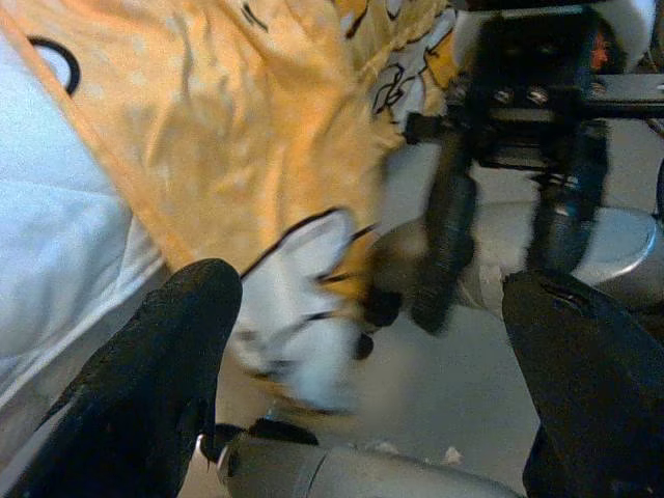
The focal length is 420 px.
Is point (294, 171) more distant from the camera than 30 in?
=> nope
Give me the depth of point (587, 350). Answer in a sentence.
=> The depth is 2.8 in.
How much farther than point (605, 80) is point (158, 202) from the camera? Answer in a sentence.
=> I'd say 5.8 in.
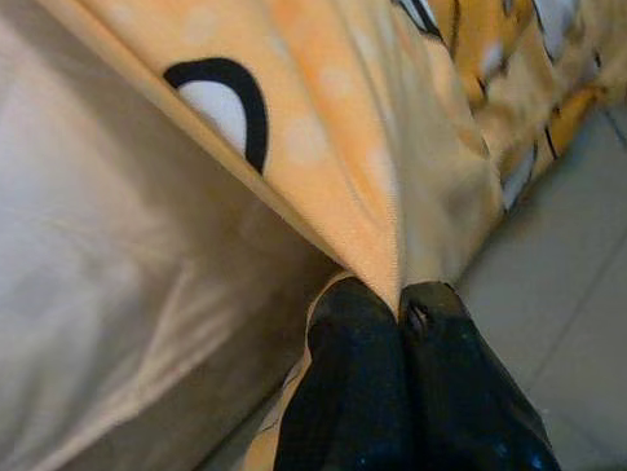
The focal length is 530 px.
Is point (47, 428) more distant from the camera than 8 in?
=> yep
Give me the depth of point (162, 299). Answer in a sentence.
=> The depth is 10.5 in.
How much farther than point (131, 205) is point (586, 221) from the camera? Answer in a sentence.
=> I'd say 23.9 in.
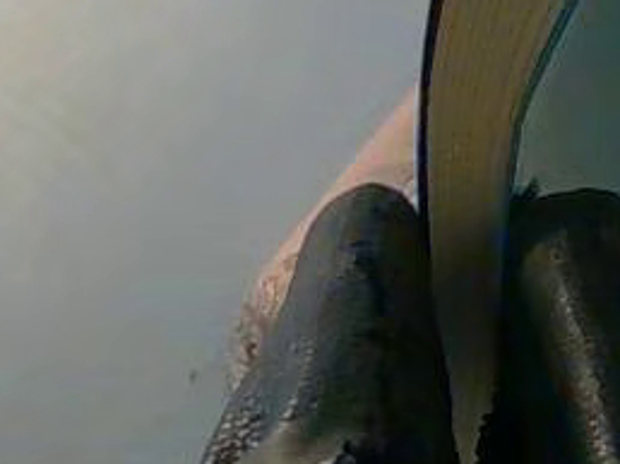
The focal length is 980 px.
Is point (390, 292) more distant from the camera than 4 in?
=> nope
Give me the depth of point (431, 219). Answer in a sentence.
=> The depth is 3.2 in.
